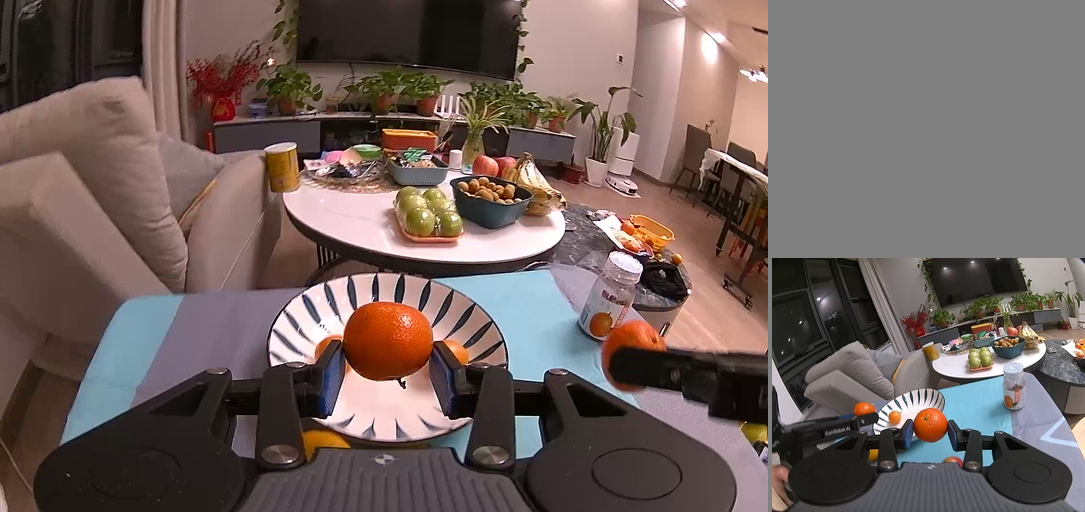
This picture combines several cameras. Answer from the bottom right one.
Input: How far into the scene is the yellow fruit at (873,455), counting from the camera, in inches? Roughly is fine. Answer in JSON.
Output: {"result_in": 10}
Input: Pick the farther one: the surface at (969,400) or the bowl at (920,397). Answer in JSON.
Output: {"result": "bowl at (920,397)"}
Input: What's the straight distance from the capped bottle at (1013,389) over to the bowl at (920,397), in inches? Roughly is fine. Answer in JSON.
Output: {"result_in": 9}
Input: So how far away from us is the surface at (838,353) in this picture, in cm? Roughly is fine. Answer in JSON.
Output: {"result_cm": 56}
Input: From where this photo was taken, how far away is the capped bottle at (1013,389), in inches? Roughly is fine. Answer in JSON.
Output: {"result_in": 9}
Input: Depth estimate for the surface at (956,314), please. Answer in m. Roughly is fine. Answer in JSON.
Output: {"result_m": 2.22}
